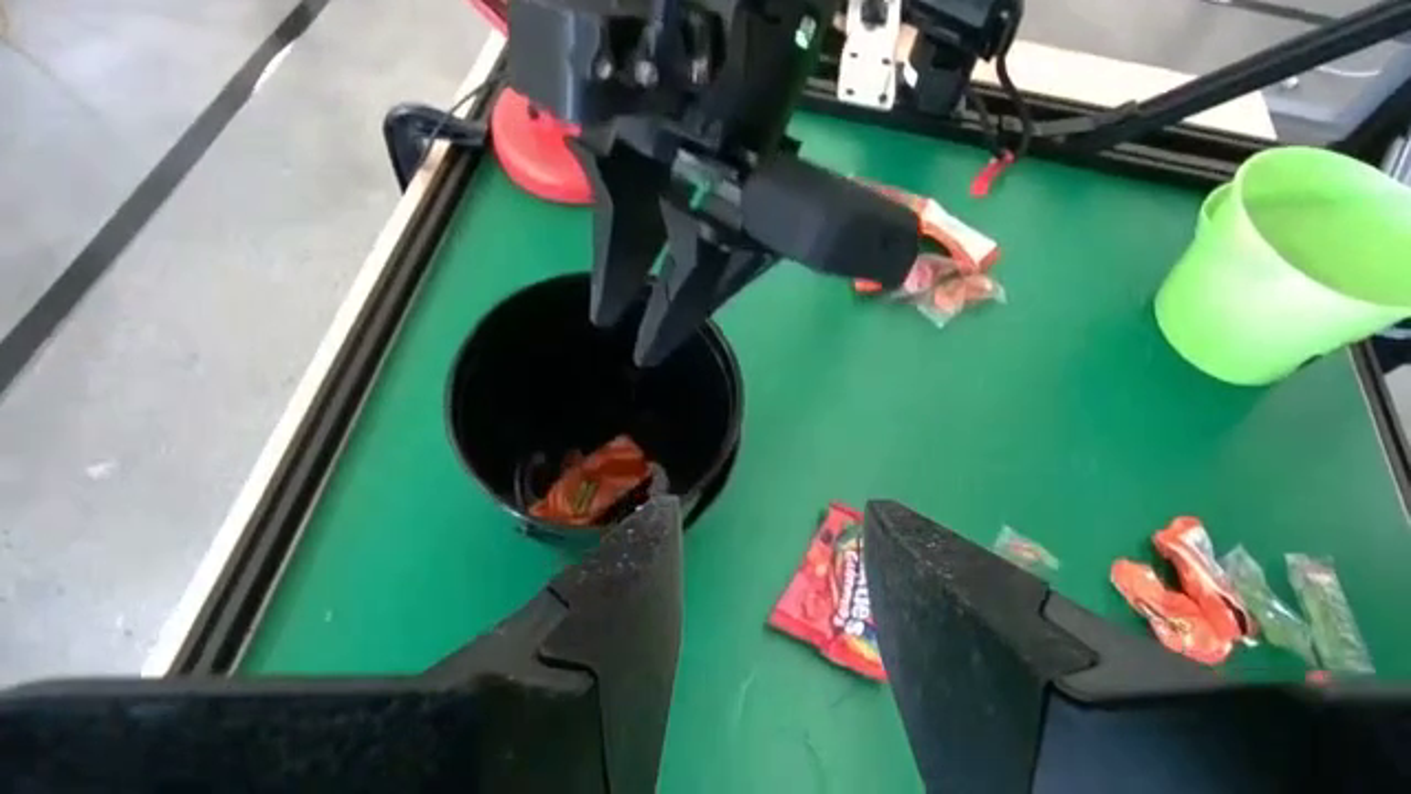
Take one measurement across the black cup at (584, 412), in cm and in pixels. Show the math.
True size ≈ 14.6 cm
Edge pixels: (452, 371), (733, 458)
Size in pixels = √((733 - 452)² + (458 - 371)²) = 294 px
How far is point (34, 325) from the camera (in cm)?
140.6
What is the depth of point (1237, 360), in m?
0.52
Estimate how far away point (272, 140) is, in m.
1.71
